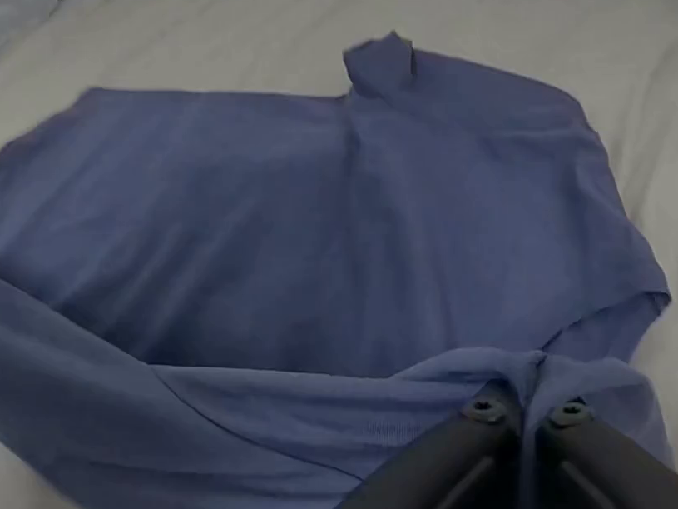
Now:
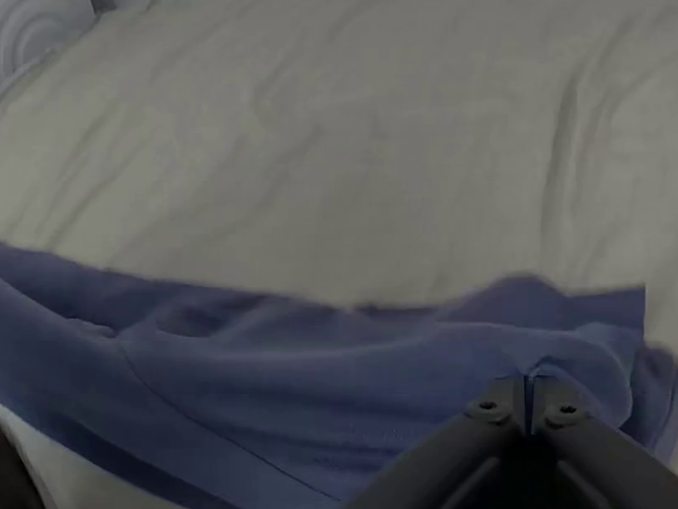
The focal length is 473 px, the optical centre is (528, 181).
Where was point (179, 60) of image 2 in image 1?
[125, 69]
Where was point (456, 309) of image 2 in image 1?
hidden
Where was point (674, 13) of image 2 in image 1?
out of view
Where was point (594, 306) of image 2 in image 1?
hidden
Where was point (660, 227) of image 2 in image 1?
out of view
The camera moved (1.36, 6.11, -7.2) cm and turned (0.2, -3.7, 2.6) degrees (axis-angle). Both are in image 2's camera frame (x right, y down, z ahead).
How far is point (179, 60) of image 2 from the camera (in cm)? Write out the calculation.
Same point in image 1: (125, 69)
Lens distortion: too large to triangulate
Estimated depth ≈ 59.9 cm
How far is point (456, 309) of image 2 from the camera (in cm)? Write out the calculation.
Same point in image 1: hidden, so can't triangulate
Estimated depth ≈ 24.4 cm
